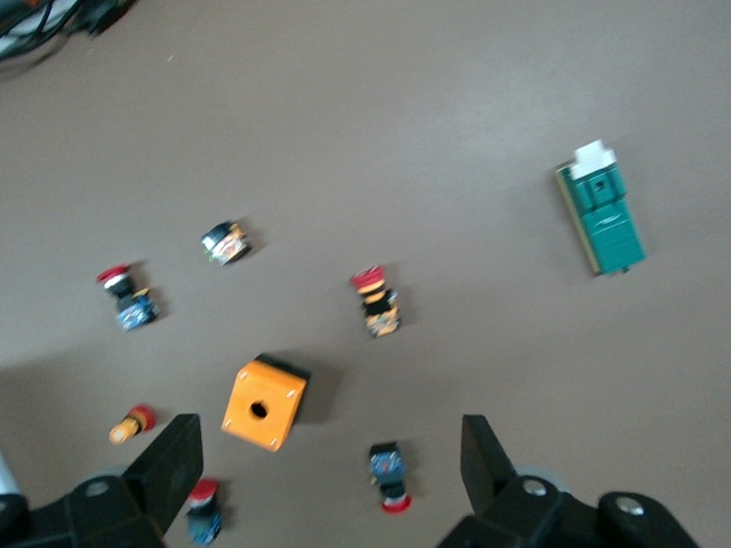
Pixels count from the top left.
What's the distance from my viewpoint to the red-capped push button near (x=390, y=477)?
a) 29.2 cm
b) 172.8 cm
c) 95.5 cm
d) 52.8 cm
d
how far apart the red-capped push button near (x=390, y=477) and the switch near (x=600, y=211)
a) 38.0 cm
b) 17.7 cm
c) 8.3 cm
a
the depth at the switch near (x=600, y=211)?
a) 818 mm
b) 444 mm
b
